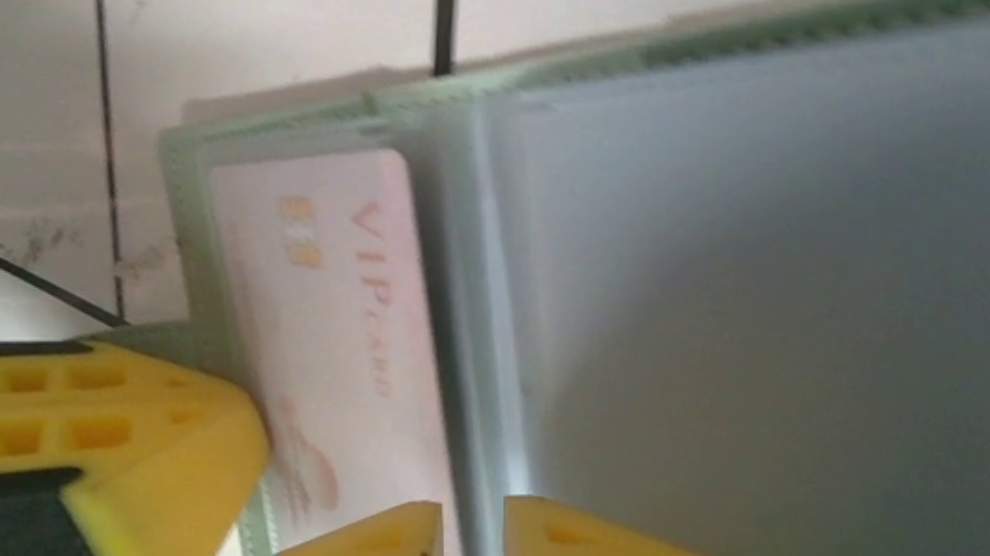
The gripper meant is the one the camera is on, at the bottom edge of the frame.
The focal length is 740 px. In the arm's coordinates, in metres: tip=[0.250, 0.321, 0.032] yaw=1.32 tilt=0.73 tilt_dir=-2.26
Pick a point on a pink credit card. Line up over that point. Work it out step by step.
Pink credit card: at (319, 230)
Going straight down, the gripper lands at: (544, 489)
Error right in the image ~ -0.042 m
Error up in the image ~ 0.036 m
Image right, in the arm's axes = (cos(yaw), sin(yaw)) = (cos(1.32), sin(1.32)) = (0.248, 0.969)
Image up, in the arm's axes = (-sin(yaw), cos(yaw)) = (-0.969, 0.248)
Move = error right * image right + error up * image up = -0.042 * (0.248, 0.969) + 0.036 * (-0.969, 0.248) = (-0.045, -0.032) m
Goal = tip + move = (0.250, 0.321) + (-0.045, -0.032) = (0.205, 0.289) m
Distance to move = sqrt((-0.045)**2 + (-0.032)**2) = 0.055 m
Already lined up (within 0.02 m)? 0.055 >= 0.02, so no
